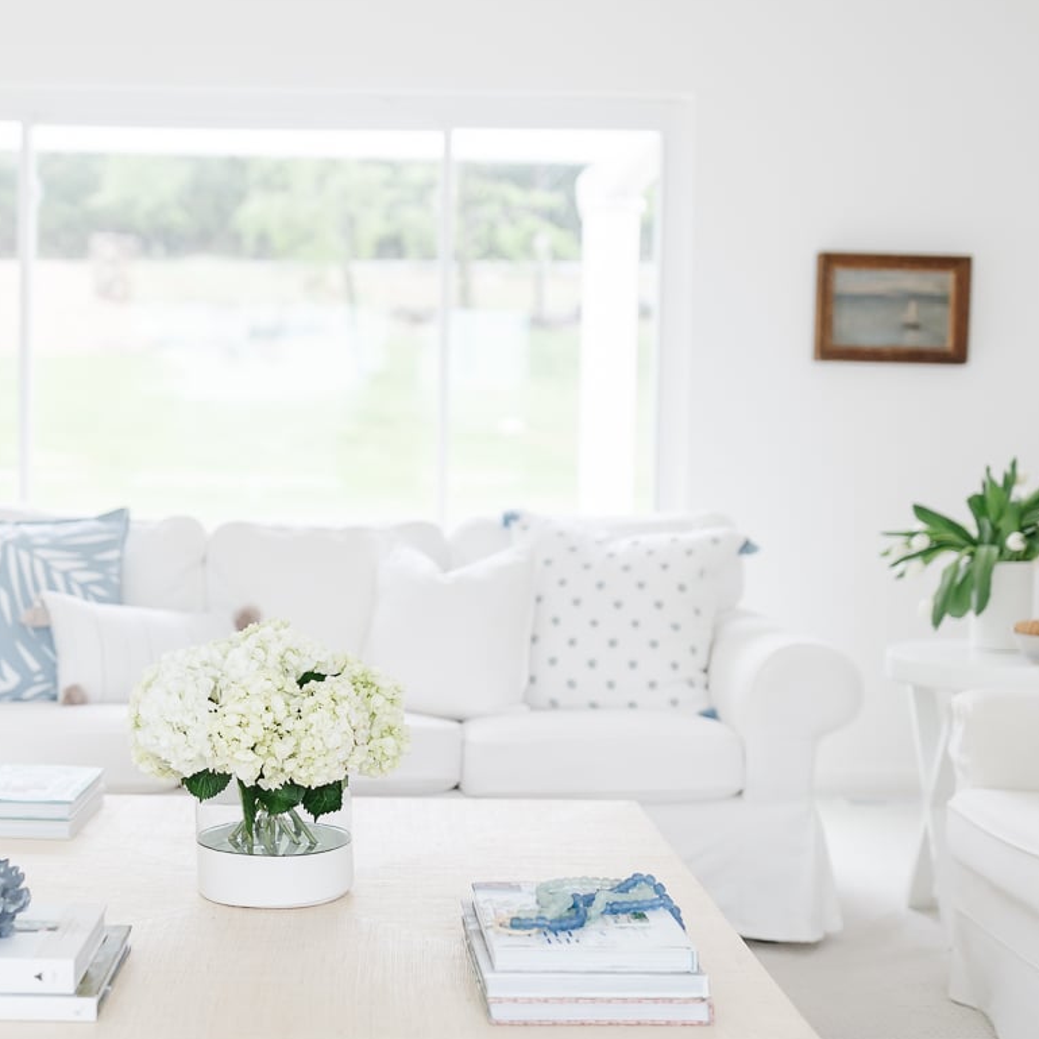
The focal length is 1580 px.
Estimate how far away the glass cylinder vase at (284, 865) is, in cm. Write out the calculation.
Endpoints: (196, 846), (352, 846)
Actual size ≈ 21.2 cm
Apparent size = 352 - 196 = 156 px
Depth = focal length * actual size / apparent size = 1580 * 21.2 / 156 = 214.7 cm
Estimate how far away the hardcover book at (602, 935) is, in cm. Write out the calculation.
Endpoints: (479, 927), (684, 928)
Actual size ≈ 23.1 cm
Apparent size = sqrt((684 - 479)^2 + (928 - 927)^2) = 205 px
Depth = focal length * actual size / apparent size = 1580 * 23.1 / 205 = 178.0 cm
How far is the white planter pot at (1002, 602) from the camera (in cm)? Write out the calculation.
Endpoints: (1026, 561), (986, 651)
Actual size ≈ 22.7 cm
Apparent size = sqrt((1026 - 986)^2 + (651 - 561)^2) = 98 px
Depth = focal length * actual size / apparent size = 1580 * 22.7 / 98 = 366.0 cm
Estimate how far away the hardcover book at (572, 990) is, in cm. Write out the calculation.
Endpoints: (471, 961), (712, 1019)
Actual size ≈ 26.9 cm
Apparent size = sqrt((712 - 471)^2 + (1019 - 961)^2) = 248 px
Depth = focal length * actual size / apparent size = 1580 * 26.9 / 248 = 171.4 cm
